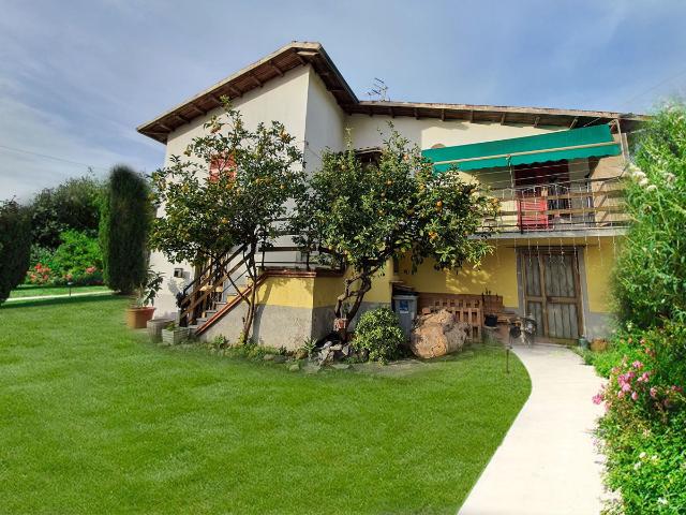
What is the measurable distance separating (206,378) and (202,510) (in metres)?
4.83

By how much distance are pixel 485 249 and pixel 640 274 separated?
5881 millimetres

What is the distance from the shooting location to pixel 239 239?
10.8 meters

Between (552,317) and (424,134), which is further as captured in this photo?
(424,134)

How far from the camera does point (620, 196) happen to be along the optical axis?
10430 millimetres

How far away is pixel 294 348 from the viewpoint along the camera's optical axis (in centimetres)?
1052

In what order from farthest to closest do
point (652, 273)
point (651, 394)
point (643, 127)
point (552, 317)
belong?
point (552, 317) > point (643, 127) > point (651, 394) > point (652, 273)

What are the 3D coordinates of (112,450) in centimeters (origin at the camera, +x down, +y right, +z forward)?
(286, -343, 497)

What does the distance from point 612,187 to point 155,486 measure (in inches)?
573

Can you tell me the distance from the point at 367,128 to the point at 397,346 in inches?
426

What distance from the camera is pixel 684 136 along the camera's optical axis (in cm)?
349

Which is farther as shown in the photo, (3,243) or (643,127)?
(3,243)

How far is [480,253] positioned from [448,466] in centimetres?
622

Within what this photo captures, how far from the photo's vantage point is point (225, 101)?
36.0 feet

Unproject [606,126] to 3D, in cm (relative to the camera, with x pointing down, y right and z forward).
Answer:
(-413, 827, 1052)

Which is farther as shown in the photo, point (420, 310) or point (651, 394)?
point (420, 310)

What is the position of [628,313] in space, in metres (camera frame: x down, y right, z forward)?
(1.68, 8.54, 10.01)

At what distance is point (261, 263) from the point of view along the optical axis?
12375mm

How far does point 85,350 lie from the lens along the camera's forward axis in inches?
400

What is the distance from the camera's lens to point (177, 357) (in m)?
9.86

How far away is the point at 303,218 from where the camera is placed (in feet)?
34.6

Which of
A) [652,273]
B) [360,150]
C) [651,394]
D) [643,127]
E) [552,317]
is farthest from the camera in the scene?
[360,150]

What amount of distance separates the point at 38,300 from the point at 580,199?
27.6m
